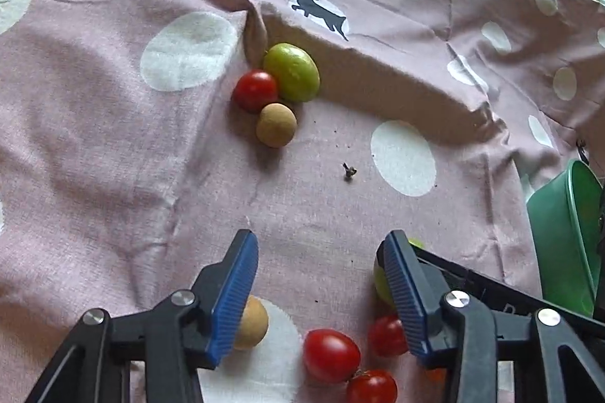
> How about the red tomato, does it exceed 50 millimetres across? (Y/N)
N
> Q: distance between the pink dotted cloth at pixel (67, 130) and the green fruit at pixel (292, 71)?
150 millimetres
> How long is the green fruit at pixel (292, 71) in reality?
46 millimetres
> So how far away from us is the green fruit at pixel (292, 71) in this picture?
207 millimetres
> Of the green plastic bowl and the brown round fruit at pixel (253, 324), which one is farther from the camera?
the green plastic bowl
